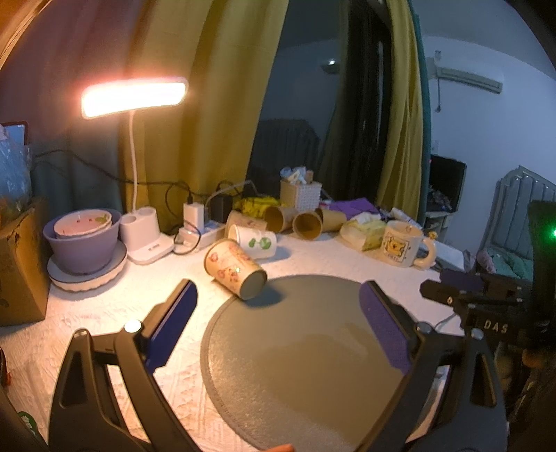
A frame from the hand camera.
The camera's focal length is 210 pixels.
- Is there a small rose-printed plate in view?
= No
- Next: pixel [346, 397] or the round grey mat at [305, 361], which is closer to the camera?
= pixel [346, 397]
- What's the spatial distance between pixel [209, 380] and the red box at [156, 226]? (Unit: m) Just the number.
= Not visible
